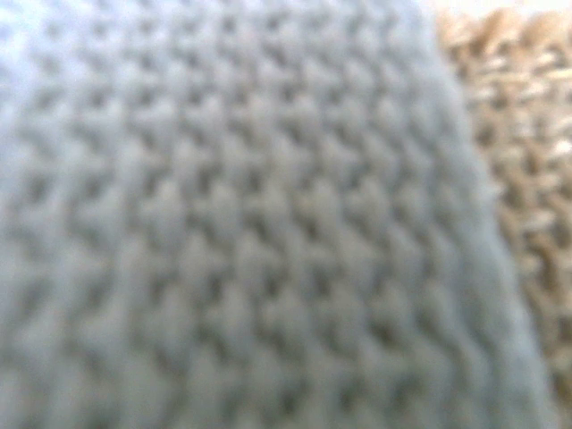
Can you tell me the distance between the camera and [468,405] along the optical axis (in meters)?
0.02

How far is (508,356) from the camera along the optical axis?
0.96 inches

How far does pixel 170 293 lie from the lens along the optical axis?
0.059 ft

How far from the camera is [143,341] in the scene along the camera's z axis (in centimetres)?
1.7

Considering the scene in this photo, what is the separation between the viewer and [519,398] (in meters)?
0.02

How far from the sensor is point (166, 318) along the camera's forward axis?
0.02 metres

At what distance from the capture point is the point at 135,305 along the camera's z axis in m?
0.02
